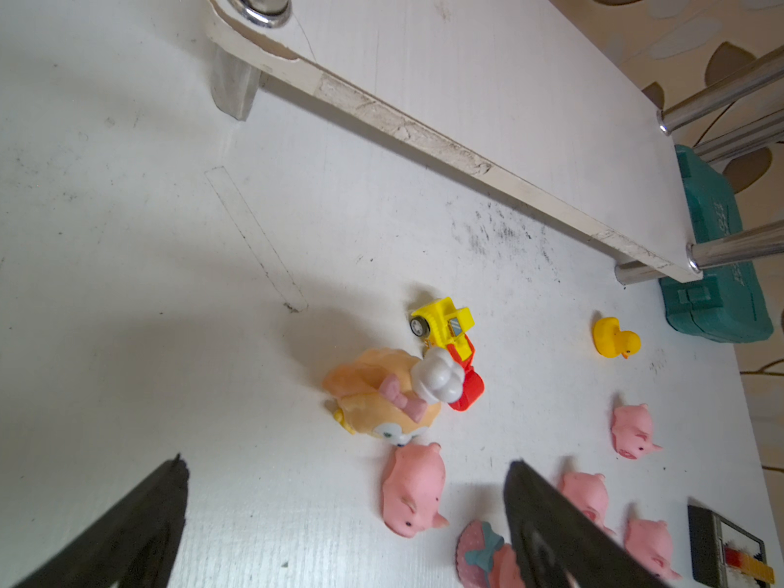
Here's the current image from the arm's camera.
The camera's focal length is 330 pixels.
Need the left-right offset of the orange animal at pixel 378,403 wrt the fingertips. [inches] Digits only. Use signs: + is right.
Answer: 0.6
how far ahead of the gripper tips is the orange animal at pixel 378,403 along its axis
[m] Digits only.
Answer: 0.047
